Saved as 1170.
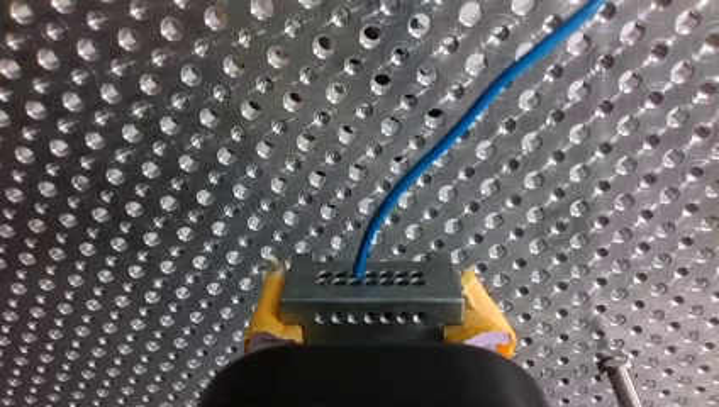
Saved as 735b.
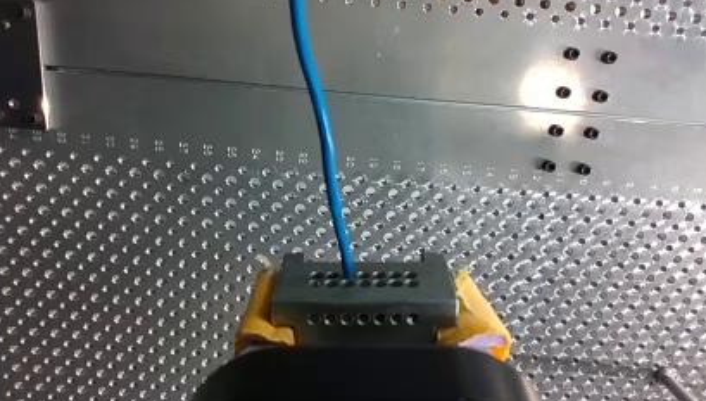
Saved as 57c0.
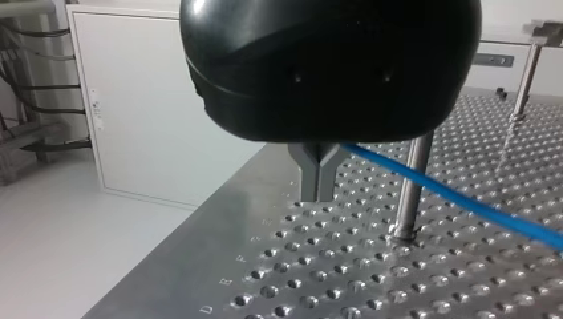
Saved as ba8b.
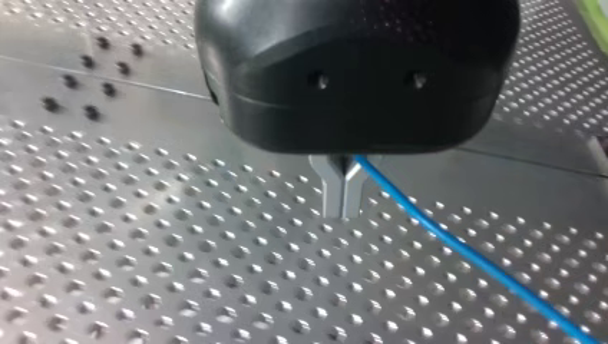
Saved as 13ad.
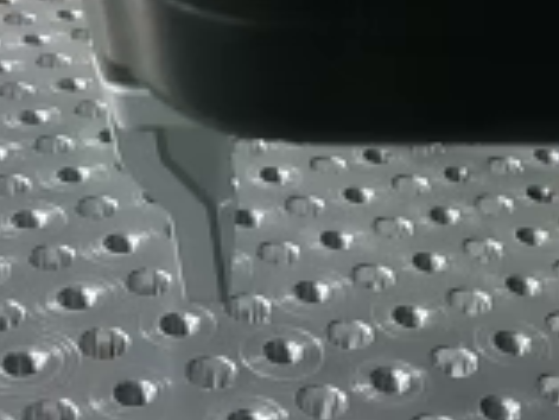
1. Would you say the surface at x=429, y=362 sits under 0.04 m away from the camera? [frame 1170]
Nope
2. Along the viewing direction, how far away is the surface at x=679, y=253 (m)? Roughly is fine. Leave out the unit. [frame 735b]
0.46
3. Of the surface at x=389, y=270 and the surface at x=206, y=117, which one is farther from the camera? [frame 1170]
surface at x=206, y=117
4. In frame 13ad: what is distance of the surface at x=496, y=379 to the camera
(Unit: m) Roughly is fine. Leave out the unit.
0.19
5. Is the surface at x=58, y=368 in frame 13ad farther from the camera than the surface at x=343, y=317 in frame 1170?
Yep
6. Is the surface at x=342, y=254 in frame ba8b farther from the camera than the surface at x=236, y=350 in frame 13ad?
Yep
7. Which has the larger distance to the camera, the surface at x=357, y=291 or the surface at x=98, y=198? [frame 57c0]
surface at x=98, y=198
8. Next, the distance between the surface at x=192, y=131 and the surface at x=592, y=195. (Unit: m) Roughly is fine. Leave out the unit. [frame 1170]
0.19
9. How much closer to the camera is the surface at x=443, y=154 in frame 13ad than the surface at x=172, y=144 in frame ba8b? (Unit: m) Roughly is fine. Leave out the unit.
0.05
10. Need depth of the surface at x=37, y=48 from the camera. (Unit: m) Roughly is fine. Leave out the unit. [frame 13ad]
0.29
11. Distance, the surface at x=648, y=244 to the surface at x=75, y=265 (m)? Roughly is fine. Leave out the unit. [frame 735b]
0.51
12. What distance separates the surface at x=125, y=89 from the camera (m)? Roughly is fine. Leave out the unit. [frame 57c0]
1.42
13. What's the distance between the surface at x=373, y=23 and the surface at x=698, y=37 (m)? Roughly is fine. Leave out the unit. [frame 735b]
0.26
